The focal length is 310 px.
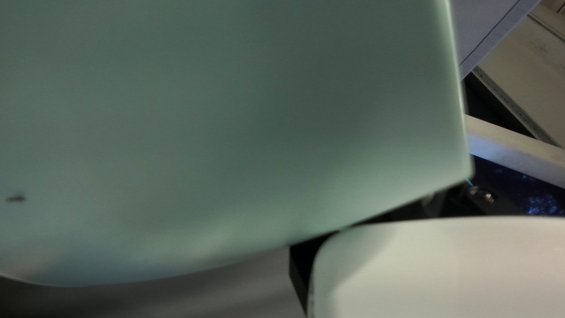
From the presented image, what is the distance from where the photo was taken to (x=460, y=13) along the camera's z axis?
0.44m
